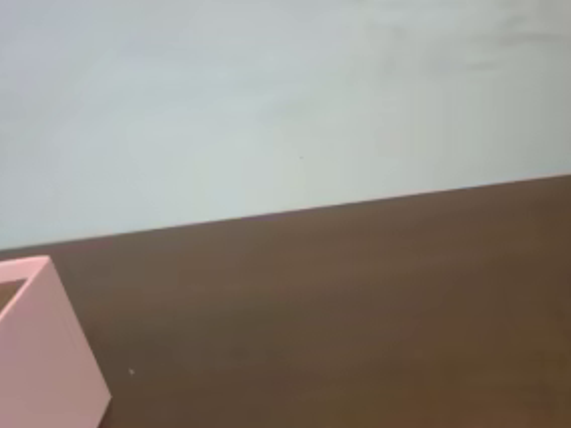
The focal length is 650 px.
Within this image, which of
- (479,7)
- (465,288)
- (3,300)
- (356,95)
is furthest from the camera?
(356,95)

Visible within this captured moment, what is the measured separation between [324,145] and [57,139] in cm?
24.5

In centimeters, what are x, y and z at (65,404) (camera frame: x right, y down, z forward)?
(-12.0, 10.6, 37.8)

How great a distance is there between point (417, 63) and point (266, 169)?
0.172 meters

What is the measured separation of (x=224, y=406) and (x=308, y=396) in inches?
2.03

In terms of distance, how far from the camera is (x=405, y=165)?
61.8cm

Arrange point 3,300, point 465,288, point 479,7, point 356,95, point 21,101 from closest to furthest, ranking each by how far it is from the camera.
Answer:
point 3,300
point 465,288
point 479,7
point 356,95
point 21,101

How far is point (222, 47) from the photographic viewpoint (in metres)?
0.595

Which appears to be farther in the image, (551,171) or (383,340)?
(551,171)

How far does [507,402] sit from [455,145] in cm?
31.3

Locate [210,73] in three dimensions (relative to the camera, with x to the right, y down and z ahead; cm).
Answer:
(-6.3, -12.3, 60.5)

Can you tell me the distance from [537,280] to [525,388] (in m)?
0.117

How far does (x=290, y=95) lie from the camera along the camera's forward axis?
1.983ft

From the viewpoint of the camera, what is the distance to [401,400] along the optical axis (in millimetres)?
365

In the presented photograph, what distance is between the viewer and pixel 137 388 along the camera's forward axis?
0.434 metres

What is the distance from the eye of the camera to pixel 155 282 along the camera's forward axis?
1.848 feet

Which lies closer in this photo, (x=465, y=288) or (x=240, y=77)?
(x=465, y=288)

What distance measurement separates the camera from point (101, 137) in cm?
64.1

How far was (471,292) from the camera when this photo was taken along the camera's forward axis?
44.9 cm

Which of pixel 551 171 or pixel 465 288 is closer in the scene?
pixel 465 288

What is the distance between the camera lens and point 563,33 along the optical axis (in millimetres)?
550

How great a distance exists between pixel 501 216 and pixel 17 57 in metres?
0.443

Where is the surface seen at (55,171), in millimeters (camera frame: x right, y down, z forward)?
(-212, -38, 661)
